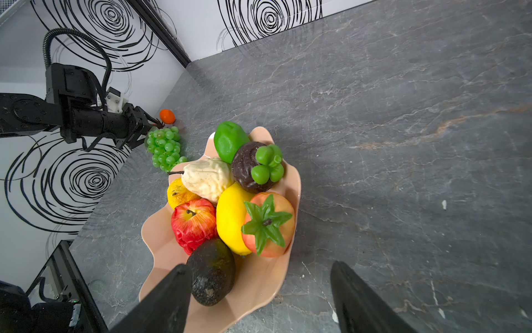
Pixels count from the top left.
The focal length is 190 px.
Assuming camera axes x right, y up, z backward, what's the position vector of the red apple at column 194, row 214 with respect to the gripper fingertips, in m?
-0.087, -0.012, -0.157

